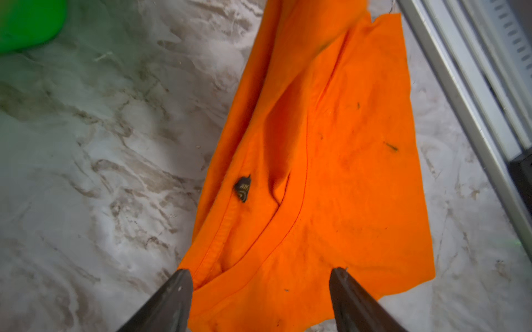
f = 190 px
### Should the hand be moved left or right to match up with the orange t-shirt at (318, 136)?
right

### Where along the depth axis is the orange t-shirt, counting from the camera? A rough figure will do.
17 centimetres

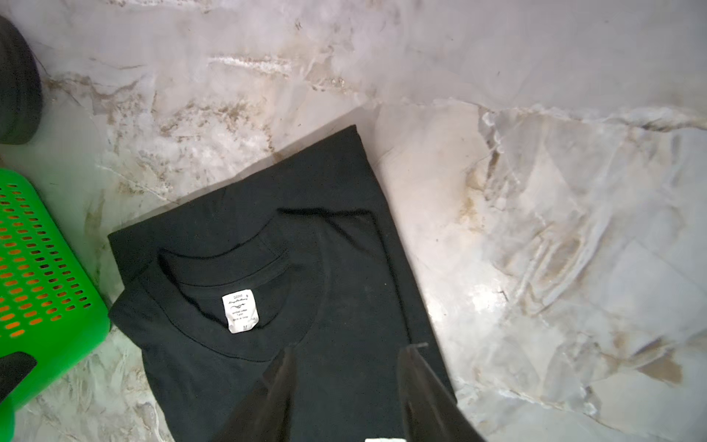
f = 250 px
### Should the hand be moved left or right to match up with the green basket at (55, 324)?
left

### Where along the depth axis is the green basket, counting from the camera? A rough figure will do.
23 centimetres

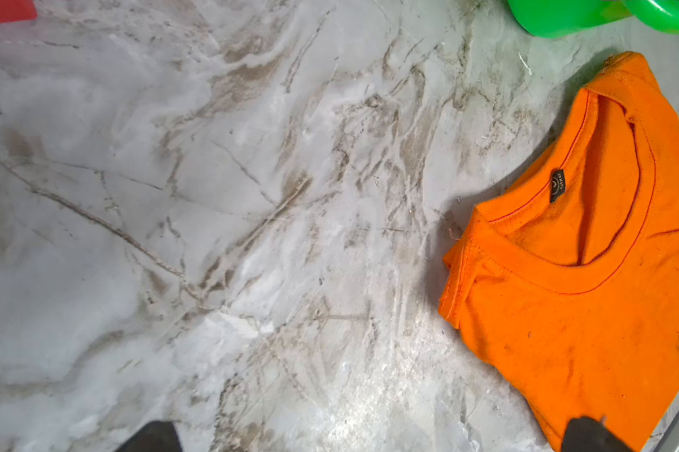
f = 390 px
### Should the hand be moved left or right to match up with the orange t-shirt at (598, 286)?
right

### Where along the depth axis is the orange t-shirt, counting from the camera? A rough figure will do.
29 centimetres

